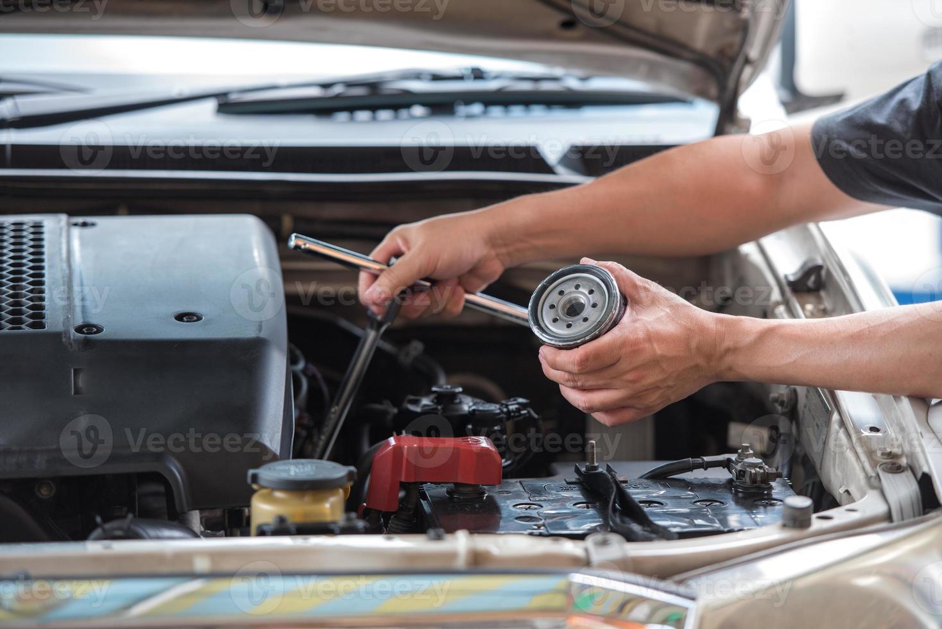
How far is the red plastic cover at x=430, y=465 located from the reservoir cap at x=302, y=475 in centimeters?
16.1 cm.
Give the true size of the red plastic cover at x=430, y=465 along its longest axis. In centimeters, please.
10.8 cm.
